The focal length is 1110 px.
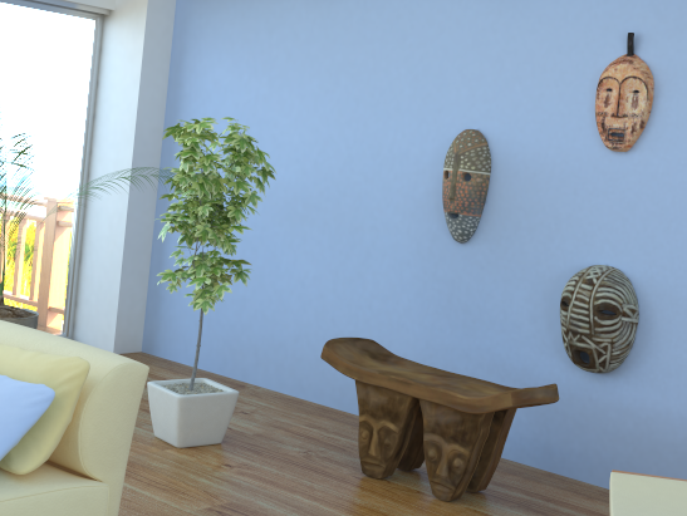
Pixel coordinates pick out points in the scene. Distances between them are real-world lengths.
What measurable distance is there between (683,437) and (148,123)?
3628mm

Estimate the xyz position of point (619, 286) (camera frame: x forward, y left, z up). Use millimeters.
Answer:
(4579, -1151, -123)

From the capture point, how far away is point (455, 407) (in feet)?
14.1

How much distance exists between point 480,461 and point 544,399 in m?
0.45

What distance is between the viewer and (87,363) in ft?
10.5

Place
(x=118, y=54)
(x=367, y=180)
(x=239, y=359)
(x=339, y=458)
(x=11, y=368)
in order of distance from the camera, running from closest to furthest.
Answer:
(x=11, y=368) < (x=339, y=458) < (x=367, y=180) < (x=239, y=359) < (x=118, y=54)

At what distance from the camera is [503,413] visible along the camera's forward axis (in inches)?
173

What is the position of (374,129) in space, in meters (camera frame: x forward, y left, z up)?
(5.59, -0.16, 0.64)

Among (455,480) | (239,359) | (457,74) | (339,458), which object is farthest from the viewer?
(239,359)

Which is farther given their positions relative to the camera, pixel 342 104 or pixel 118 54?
pixel 118 54

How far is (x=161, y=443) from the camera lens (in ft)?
16.0

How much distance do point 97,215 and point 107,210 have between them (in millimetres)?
101

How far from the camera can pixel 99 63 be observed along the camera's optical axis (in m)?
6.77

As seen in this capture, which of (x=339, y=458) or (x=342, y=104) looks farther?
(x=342, y=104)

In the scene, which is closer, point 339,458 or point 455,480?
point 455,480

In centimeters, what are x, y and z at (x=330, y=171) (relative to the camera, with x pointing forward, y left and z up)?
(579, 6, 45)

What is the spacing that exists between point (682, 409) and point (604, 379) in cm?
37

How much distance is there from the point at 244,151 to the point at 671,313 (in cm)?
192

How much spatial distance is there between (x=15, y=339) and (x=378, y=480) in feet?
5.47

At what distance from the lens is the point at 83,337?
22.5 feet

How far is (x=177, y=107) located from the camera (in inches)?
260

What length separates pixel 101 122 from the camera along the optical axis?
676 cm

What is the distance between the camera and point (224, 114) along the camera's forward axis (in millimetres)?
6336
